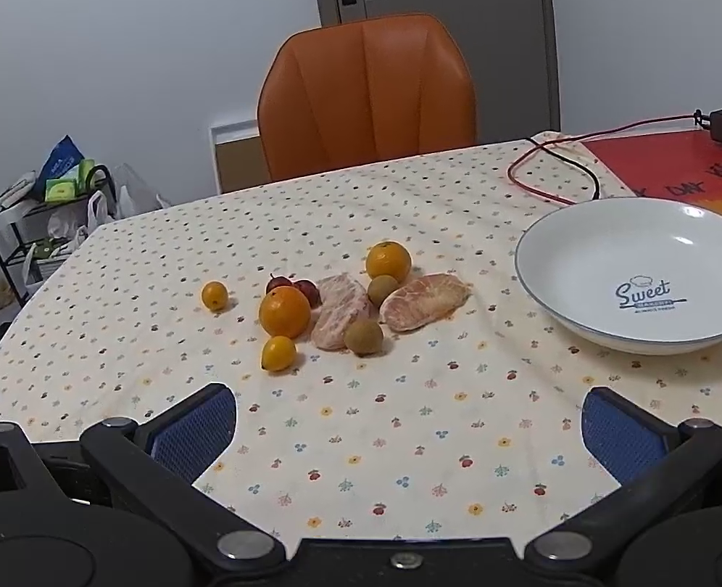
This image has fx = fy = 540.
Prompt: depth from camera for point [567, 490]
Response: 27.1 centimeters

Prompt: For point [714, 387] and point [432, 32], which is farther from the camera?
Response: point [432, 32]

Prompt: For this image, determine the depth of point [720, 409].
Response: 28.2 centimeters

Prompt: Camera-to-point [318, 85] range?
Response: 116.6 centimeters

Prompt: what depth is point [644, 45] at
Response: 123.3 centimeters

